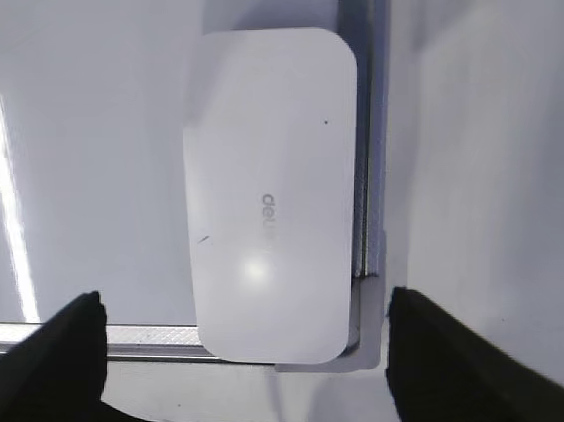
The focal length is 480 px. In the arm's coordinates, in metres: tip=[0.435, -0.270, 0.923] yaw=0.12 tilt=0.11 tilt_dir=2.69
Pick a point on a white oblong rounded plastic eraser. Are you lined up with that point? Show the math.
White oblong rounded plastic eraser: pixel (272, 193)
Going straight down, the gripper lands at: (257, 224)
Offset right in the image ≈ 0.006 m
Offset up in the image ≈ 0.012 m
Image right, in the arm's axes = (cos(yaw), sin(yaw)) = (cos(0.12), sin(0.12)) = (0.993, 0.120)
Image up, in the arm's axes = (-sin(yaw), cos(yaw)) = (-0.120, 0.993)
Move = offset right * image right + offset up * image up = 0.006 * (0.993, 0.120) + 0.012 * (-0.120, 0.993) = (0.005, 0.013) m
Target = tip + move = (0.435, -0.270) + (0.005, 0.013) = (0.440, -0.257) m
Length of the move = sqrt(0.005^2 + 0.013^2) = 0.014 m
Lined up (within 0.02 m)? 0.014 < 0.02, so yes
